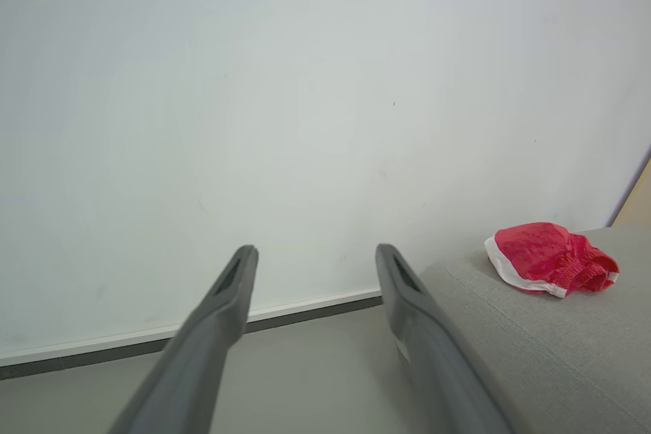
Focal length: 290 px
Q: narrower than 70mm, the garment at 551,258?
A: Nope.
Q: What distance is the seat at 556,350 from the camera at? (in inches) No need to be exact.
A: 16in.
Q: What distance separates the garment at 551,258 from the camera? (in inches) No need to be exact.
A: 18in.
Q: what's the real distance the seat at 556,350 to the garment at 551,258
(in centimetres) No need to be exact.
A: 14cm.
